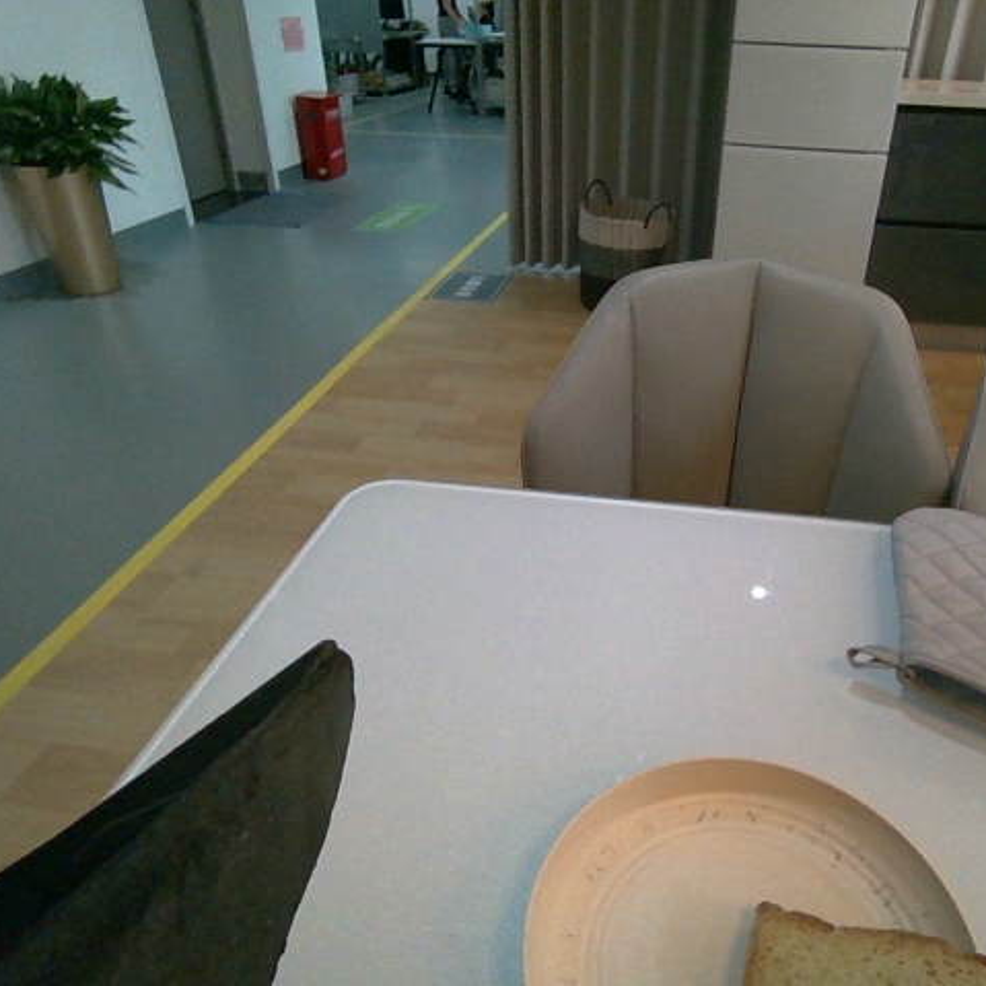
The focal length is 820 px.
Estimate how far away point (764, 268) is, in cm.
88.4
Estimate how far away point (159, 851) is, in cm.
6.6
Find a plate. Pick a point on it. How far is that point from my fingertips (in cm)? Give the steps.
Where the fingertips would meet: at (684, 676), depth ≈ 10.2 cm
Plate: at (676, 873), depth ≈ 46.4 cm
Forward = object depth - fingertip depth = 46.4 - 10.2 = 36.2 cm
Right of the fingertips ≈ 2.7 cm
Down from the fingertips ≈ 18.9 cm
Total distance = sqrt(forward^2 + right^2 + down^2) = sqrt(36.2^2 + 2.7^2 + 18.9^2) = 40.9 cm
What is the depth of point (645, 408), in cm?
93.0
